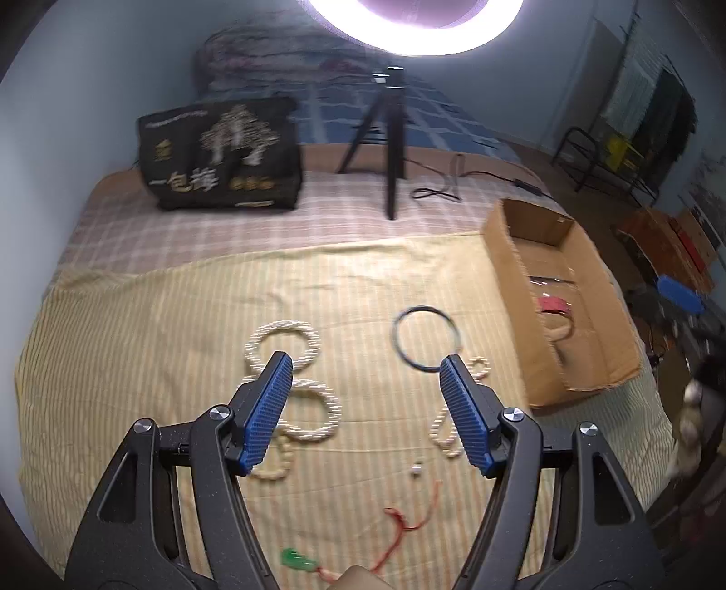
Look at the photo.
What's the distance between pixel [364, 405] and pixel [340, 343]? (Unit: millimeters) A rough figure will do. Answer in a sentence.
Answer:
It comes to 61 mm.
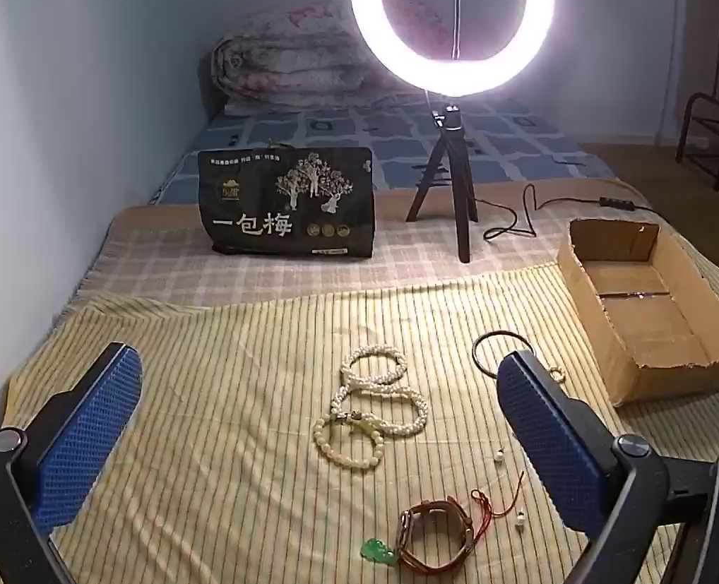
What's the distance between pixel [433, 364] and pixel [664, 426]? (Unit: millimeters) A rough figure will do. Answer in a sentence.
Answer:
It comes to 259 mm.
